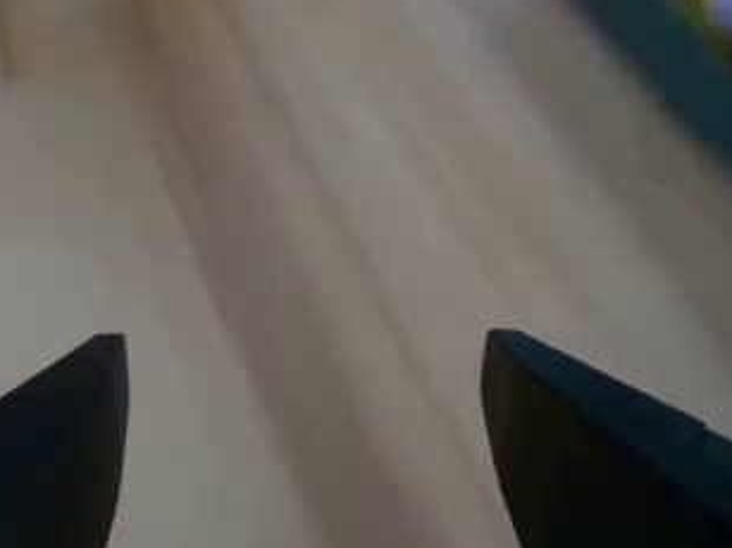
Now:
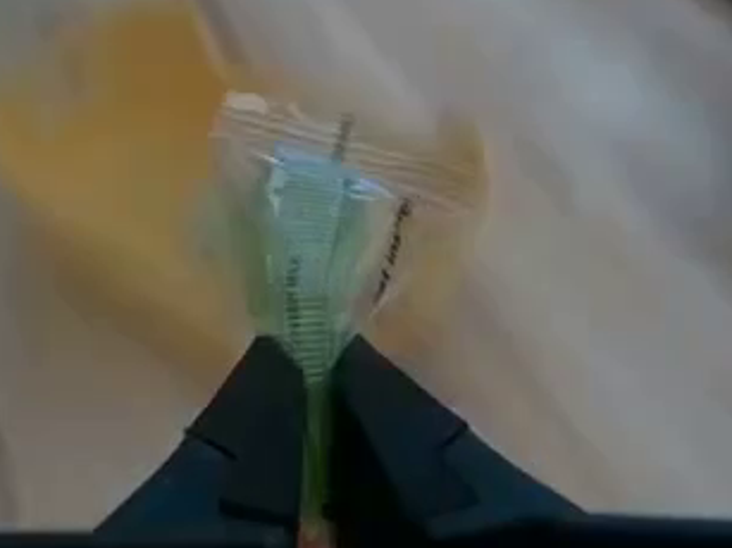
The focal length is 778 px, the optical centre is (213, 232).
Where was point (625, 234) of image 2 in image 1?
[415, 15]
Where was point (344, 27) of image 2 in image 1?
out of view
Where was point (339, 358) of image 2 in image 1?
on the gripper
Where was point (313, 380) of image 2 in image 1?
on the gripper
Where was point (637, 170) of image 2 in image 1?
out of view
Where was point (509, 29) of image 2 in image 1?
out of view
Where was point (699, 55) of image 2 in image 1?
out of view
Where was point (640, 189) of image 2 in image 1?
out of view
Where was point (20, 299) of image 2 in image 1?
out of view
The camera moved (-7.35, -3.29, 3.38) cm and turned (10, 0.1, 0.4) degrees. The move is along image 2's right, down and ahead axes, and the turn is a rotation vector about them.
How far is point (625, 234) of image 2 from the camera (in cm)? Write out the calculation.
In image 1: (415, 15)
Lens distortion: small
Corrected for the turn = (415, 15) rotated by (-10, -0.1, -0.4) degrees = (406, 155)
Disparity in x = 406 - 625 = -219 px
Pixels from centre = 406 - 213 = 193 px
Depth = (focal length * move right - pixels from centre * move ahead) / disparity = (778 * (-7.35) - 193 * 3.38) / (-219) = (-5718.3 - 652.34) / (-219) = -6370.64 / (-219) = 29.1 cm
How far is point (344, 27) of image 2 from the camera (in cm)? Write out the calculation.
In image 1: out of view, so can't triangulate
Depth: about 36.4 cm
